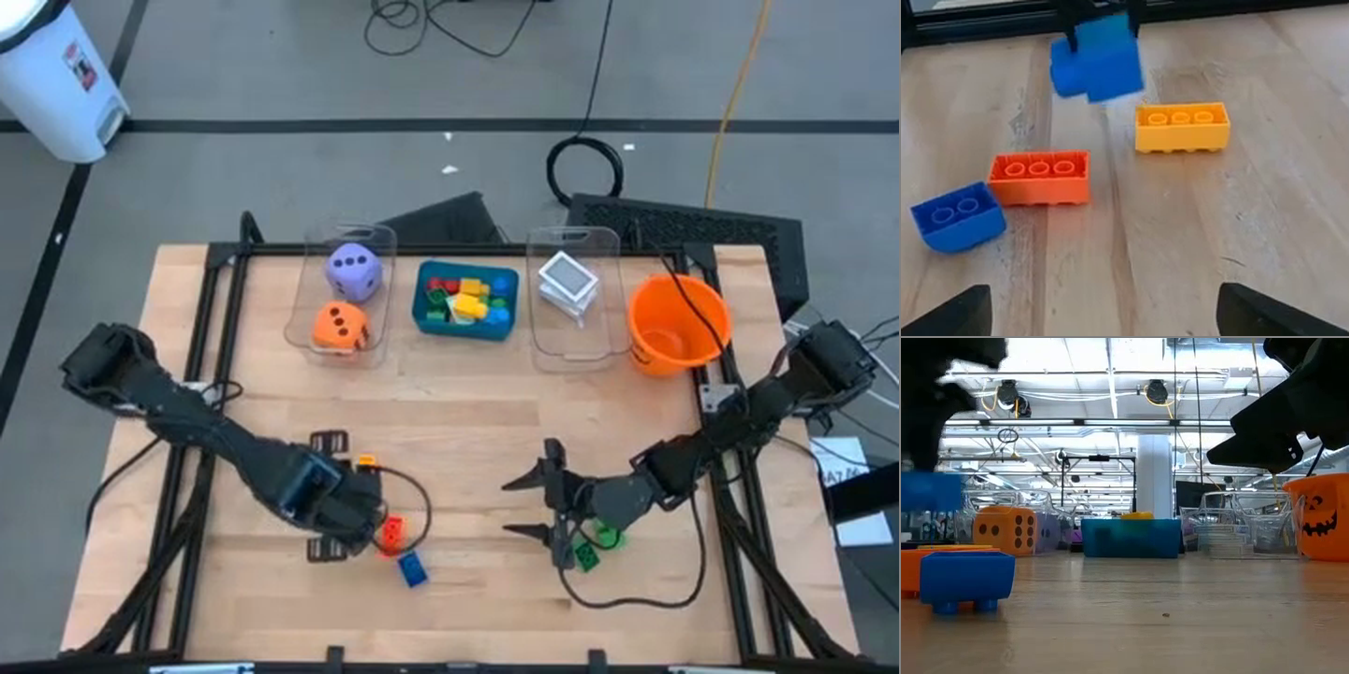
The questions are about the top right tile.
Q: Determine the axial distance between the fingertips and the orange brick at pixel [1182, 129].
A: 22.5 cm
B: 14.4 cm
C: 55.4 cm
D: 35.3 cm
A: A: 22.5 cm
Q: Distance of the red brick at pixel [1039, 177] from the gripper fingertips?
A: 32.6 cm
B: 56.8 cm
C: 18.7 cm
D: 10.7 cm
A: C: 18.7 cm
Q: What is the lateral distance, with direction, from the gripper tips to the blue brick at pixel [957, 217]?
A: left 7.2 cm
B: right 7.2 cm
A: A: left 7.2 cm
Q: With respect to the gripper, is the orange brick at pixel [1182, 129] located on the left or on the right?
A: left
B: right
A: B: right
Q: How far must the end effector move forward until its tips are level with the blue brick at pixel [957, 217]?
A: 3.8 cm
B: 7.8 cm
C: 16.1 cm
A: C: 16.1 cm
